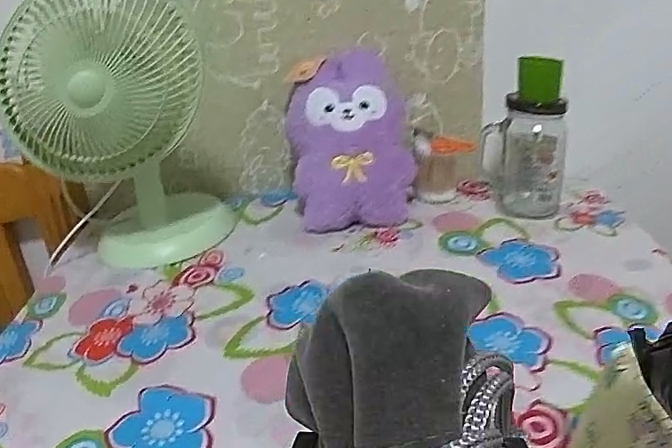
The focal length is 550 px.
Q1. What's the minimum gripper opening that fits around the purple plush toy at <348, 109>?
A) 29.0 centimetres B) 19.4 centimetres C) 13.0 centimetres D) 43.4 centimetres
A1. C)

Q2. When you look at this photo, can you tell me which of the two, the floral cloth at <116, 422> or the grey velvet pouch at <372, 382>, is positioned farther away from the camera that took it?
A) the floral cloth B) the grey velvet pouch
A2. A)

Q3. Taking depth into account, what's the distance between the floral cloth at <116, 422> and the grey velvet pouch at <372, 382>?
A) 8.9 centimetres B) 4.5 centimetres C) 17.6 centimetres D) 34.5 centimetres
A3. D)

